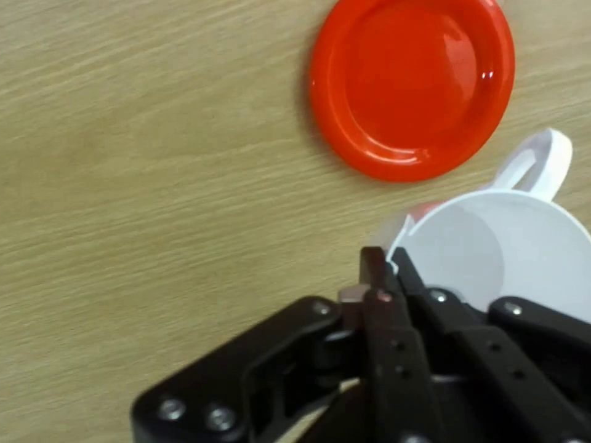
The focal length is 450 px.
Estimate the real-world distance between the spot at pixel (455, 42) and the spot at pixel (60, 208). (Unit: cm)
28.2 centimeters
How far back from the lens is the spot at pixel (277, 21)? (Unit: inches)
11.1 inches
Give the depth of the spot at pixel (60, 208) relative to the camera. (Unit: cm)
30.8 centimeters
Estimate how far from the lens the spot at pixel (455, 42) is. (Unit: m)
0.289 meters
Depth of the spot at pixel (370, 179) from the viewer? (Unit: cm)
31.8 centimeters
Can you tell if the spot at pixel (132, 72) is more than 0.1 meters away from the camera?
Yep
